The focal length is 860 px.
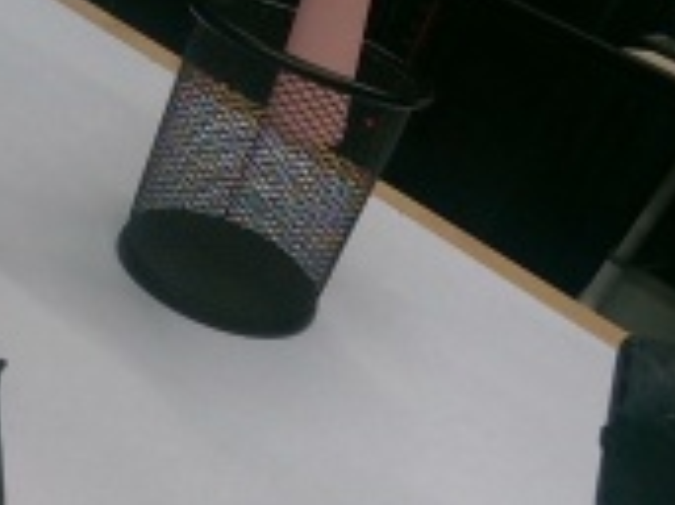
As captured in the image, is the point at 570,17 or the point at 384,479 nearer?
the point at 384,479

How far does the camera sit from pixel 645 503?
0.088 meters

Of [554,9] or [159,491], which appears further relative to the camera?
[554,9]

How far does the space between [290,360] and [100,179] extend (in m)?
0.131

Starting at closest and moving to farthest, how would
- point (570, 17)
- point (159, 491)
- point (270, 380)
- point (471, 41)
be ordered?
1. point (159, 491)
2. point (270, 380)
3. point (570, 17)
4. point (471, 41)

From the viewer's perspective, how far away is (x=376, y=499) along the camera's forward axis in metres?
0.259

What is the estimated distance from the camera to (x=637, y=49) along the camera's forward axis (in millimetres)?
1507

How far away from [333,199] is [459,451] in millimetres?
98

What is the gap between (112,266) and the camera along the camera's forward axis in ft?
1.026

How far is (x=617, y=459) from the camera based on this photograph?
0.093 m

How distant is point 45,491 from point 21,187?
0.554 feet

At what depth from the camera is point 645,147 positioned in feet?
5.501

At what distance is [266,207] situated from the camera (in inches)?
11.43

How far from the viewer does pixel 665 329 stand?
170.9 centimetres

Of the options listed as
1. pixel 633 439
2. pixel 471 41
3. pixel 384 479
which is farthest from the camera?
pixel 471 41

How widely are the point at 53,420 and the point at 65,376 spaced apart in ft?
0.068

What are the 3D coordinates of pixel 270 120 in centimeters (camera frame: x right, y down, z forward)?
(-2.2, -4.2, 27.9)

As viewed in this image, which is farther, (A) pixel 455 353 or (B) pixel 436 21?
(B) pixel 436 21

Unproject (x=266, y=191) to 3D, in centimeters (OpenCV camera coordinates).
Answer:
(-2.4, -2.0, 28.8)

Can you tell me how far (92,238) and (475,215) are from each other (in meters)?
1.564

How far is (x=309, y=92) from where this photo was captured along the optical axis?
27.4cm

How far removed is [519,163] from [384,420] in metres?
1.543

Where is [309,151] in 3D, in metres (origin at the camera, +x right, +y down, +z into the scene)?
(-0.010, -0.032, 0.285)
